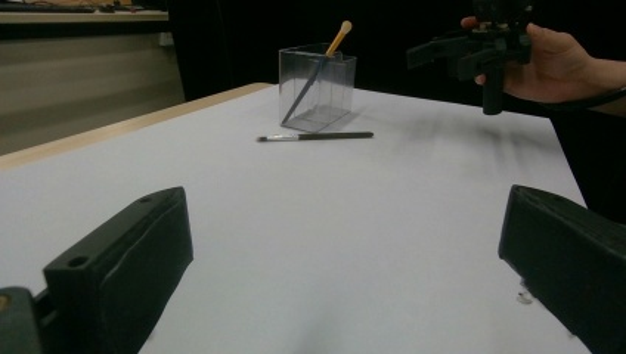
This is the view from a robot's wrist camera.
Is the spot at pixel x=422, y=101 in front of the spot at pixel x=572, y=78, as seen from the camera? True or false? False.
How far into the scene is the spot at pixel x=37, y=44, counting from the camera, in inches? Just the number. 47.6
Estimate how far from the lens the spot at pixel x=248, y=292 is. Measure in inches. Just the number. 7.7
How far away from the viewer does the spot at pixel x=80, y=112 sit, in inches? Just the number. 55.4
camera to the spot at pixel x=458, y=145 distance pls
Measure in inches. Just the number. 16.7
distance from camera to the spot at pixel x=158, y=46, in inches? Just the number. 66.0
What's the as-the-crow-flies distance from the spot at pixel x=248, y=292 to the spot at pixel x=422, y=101, in inches? Just the number. 20.7
